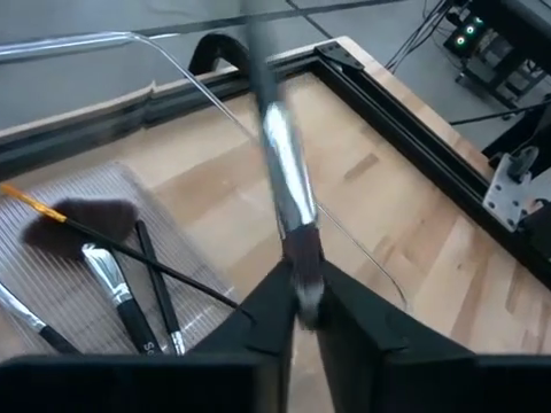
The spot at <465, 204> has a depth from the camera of 46.7 cm.
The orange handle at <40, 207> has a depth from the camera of 22.5 cm.
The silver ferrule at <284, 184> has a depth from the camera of 10.4 cm.
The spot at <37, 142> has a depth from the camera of 25.3 cm.
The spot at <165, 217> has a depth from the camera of 27.8 cm.
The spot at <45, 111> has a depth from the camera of 24.5 cm.
